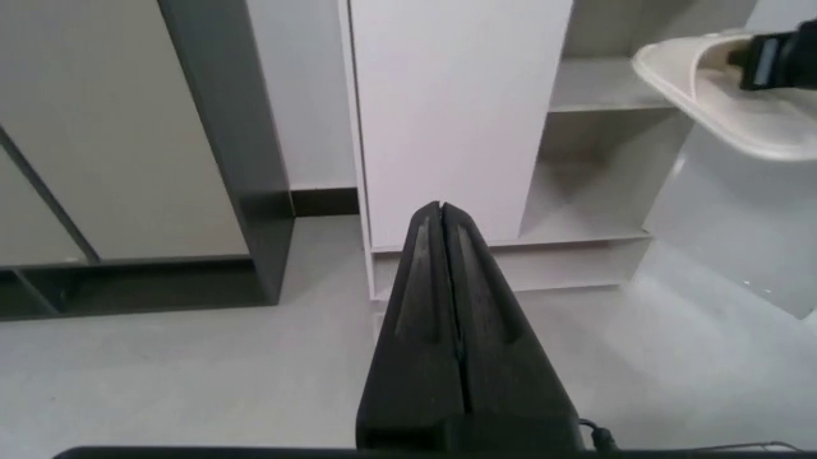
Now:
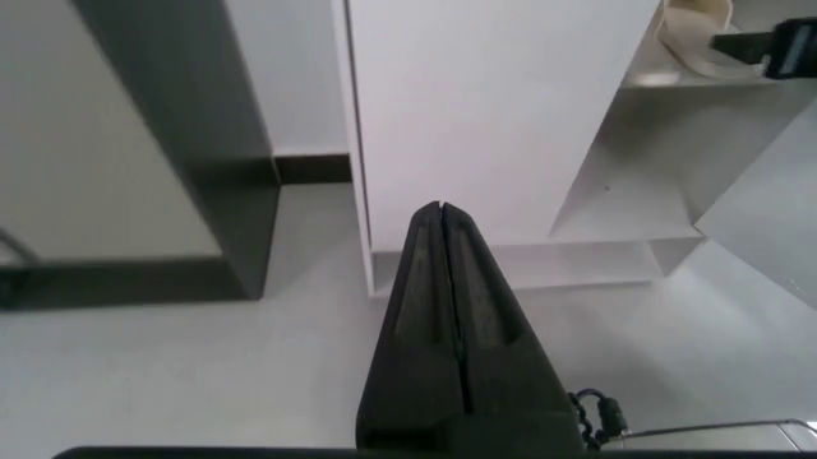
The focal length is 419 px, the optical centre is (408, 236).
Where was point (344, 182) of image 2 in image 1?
[348, 214]
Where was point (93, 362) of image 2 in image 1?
[130, 359]
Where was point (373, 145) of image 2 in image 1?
[371, 154]
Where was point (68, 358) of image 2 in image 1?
[108, 356]
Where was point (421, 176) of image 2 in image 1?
[409, 181]
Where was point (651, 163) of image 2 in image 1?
[605, 184]
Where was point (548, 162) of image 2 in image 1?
[507, 167]
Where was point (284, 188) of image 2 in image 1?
[297, 219]
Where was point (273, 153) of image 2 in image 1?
[290, 188]
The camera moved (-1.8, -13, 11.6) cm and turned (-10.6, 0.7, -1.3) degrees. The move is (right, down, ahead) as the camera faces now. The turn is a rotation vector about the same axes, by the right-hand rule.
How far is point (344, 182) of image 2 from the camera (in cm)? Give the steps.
In image 1: (348, 214)
Lens distortion: small
Corrected for the turn = (348, 214) rotated by (10.6, -0.7, 1.3) degrees = (342, 133)
Shift in y = 133 − 182 = -49 px
Pixels from centre = 133 − 236 = -103 px
Depth = (focal length × move down − pixels from centre × move ahead) / shift = (419 × (-13) − (-103) × 11.6) / (-49) = (-5447 − (-1194.8)) / (-49) = -4252.2 / (-49) = 86.8 cm
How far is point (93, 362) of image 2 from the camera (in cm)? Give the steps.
In image 1: (130, 359)
Lens distortion: small
Corrected for the turn = (130, 359) rotated by (10.6, -0.7, 1.3) degrees = (131, 273)
Shift in y = 273 − 362 = -89 px
Pixels from centre = 273 − 236 = 37 px
Depth = (focal length × move down − pixels from centre × move ahead) / shift = (419 × (-13) − 37 × 11.6) / (-89) = (-5447 − 429.2) / (-89) = -5876.2 / (-89) = 66.0 cm
